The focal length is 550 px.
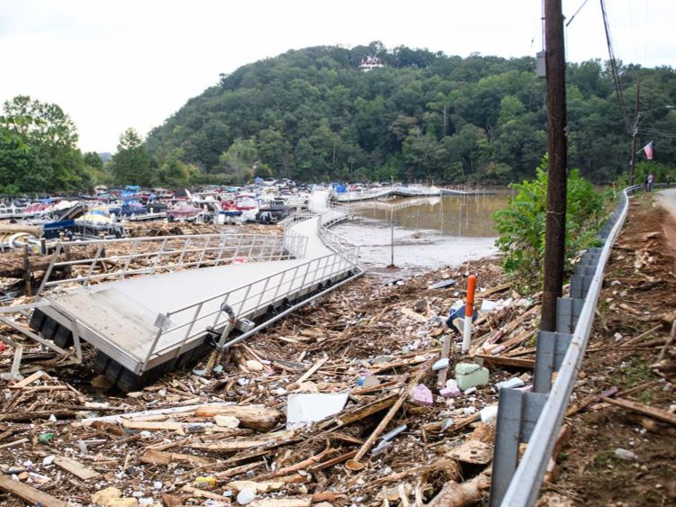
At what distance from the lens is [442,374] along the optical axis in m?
8.02

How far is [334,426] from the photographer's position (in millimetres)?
6814

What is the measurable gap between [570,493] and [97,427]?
6134mm

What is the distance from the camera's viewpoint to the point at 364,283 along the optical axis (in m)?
22.8

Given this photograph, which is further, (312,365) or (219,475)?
(312,365)

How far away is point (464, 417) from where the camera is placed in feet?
21.4

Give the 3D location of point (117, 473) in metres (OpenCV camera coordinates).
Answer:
(-2.52, 2.51, 6.17)

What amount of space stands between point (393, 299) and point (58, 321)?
10548mm

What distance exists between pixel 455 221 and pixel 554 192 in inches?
2101

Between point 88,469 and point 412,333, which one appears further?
point 412,333

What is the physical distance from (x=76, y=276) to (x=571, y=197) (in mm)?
16294

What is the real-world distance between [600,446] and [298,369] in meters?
7.29

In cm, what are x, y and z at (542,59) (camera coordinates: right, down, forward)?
(275, -262, 763)

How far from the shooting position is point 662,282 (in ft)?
30.3

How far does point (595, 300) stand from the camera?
593 centimetres

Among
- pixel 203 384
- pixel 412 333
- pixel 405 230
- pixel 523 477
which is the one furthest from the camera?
pixel 405 230

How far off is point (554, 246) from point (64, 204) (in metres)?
39.0

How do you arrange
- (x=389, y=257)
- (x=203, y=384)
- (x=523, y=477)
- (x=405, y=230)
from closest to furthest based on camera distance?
(x=523, y=477) < (x=203, y=384) < (x=389, y=257) < (x=405, y=230)

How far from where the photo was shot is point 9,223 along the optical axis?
1475 inches

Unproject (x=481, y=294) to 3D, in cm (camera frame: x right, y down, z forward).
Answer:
(388, 110, 1526)

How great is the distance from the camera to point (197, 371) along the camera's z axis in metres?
10.6

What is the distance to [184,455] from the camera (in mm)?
6660
